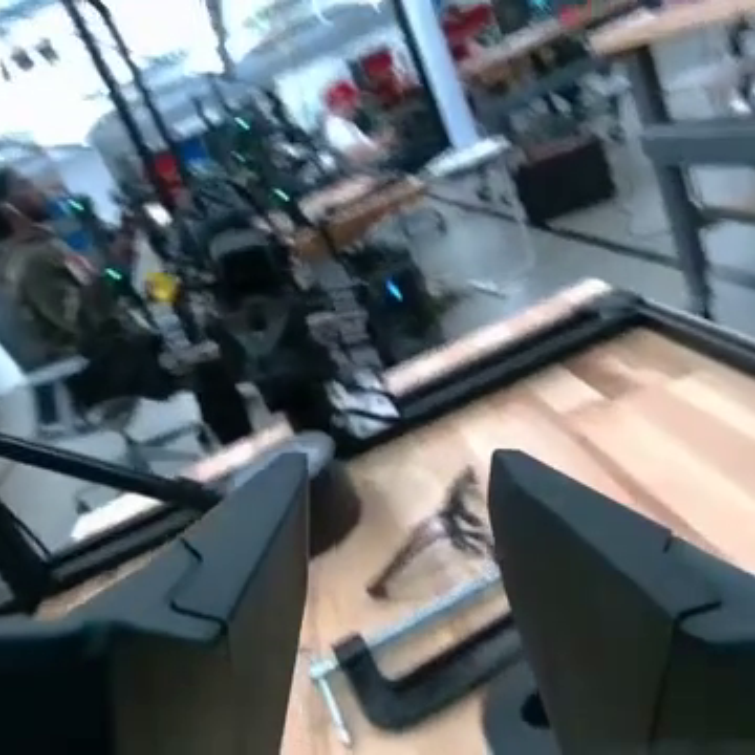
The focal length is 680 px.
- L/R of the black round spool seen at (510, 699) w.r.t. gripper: Right.
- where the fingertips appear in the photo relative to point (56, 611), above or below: Above.
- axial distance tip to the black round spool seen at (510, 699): 173 mm.
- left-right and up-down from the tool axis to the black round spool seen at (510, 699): Right: 81 mm, then down: 227 mm.
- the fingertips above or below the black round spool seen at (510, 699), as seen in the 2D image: Above.
